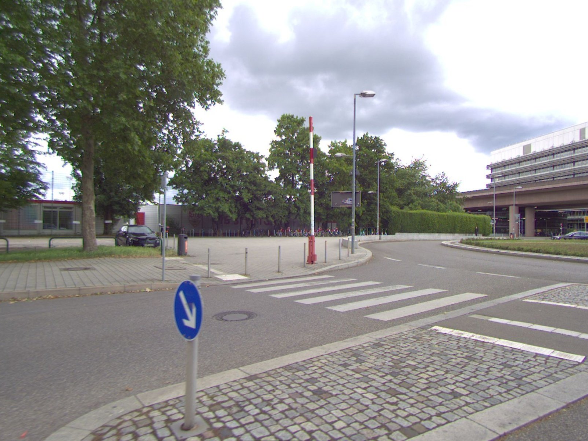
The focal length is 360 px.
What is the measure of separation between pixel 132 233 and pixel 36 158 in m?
19.3

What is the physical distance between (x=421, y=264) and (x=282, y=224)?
110 feet

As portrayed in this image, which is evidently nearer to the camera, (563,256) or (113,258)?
(113,258)

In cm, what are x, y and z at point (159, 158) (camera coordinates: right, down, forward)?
(-680, -299, 1812)

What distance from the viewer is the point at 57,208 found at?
35818 millimetres

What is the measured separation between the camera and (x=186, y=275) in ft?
34.5

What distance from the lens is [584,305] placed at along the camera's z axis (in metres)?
6.81

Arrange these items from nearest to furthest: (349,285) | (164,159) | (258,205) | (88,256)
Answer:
(349,285)
(88,256)
(164,159)
(258,205)

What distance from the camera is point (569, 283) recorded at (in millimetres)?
9830

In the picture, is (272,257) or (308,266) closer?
(308,266)

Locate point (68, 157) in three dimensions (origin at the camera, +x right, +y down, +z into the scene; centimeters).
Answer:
(-2326, -619, 3670)

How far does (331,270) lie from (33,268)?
918cm

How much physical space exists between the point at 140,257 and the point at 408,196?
59200mm

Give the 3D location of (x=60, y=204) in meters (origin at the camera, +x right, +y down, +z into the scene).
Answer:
(-23.56, -1.53, 35.87)

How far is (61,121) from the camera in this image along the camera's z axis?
13.4 metres

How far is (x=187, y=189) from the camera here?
124 ft

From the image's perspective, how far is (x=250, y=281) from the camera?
33.4 feet

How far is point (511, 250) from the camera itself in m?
19.7

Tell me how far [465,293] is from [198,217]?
3833 cm

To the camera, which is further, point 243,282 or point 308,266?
point 308,266

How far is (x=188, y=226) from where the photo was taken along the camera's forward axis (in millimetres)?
42456

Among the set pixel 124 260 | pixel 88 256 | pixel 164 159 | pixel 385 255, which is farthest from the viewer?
pixel 385 255

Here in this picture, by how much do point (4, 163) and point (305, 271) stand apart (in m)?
34.0
